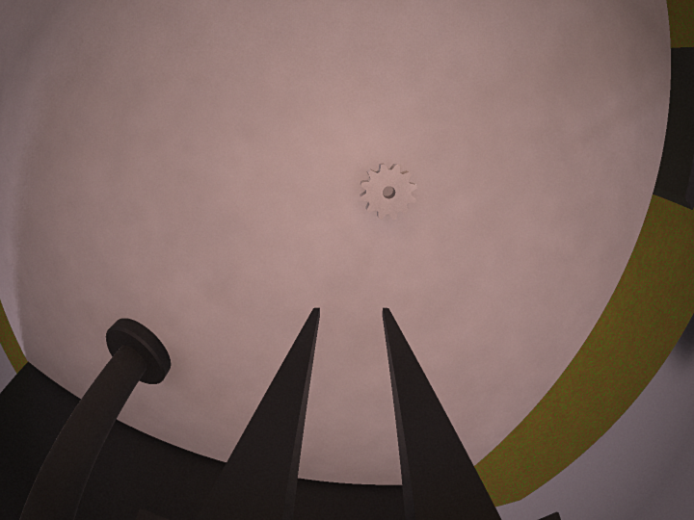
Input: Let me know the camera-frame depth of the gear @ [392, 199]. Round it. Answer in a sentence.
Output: The estimated depth of the gear @ [392, 199] from the camera is 19 centimetres.
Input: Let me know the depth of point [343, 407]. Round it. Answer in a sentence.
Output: The estimated depth of point [343, 407] from the camera is 30 centimetres.
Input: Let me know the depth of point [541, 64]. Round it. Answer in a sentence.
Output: The estimated depth of point [541, 64] from the camera is 15 centimetres.
